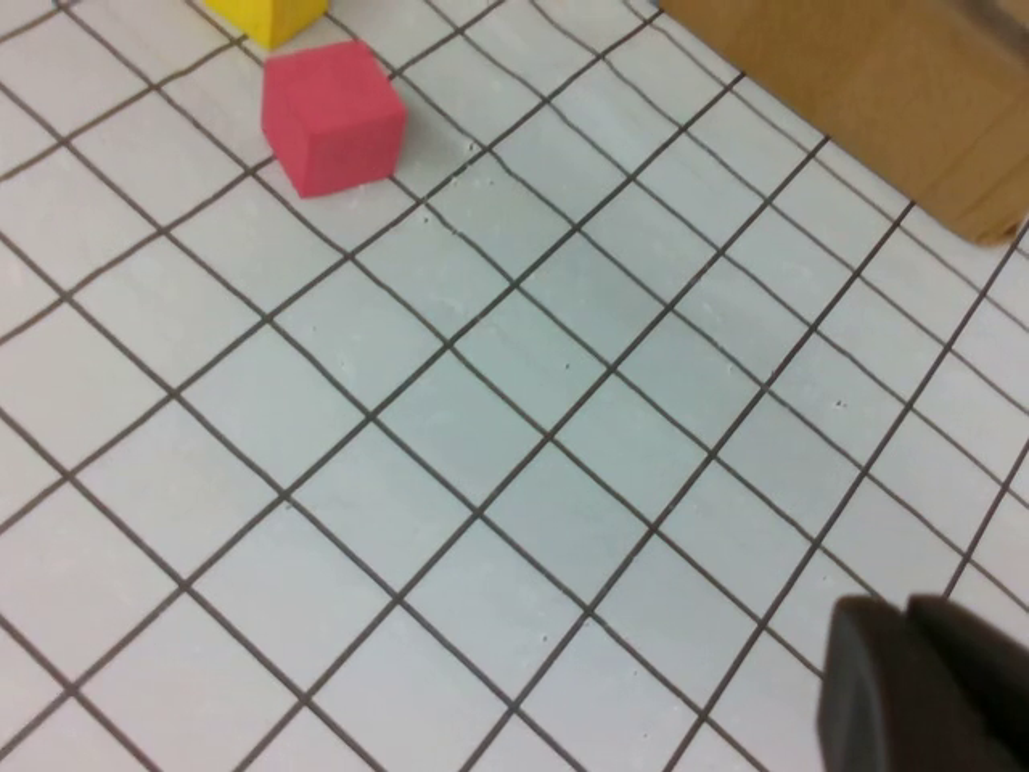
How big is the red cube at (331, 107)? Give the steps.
Actual span ≈ 4.9 cm
Edge pixels: (319, 49), (348, 187)
Span in pixels = sqrt((348 - 319)^2 + (187 - 49)^2) = 141 px
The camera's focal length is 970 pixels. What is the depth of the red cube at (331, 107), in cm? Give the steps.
Depth = focal length * actual span / span in pixels = 970 * 4.9 / 141 = 33.7 cm
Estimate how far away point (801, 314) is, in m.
0.387
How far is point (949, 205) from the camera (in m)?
0.419
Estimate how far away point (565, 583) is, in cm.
31.1
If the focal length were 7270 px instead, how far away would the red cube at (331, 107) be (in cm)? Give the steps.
Depth = focal length * actual span / span in pixels = 7270 * 4.9 / 141 = 252.6 cm
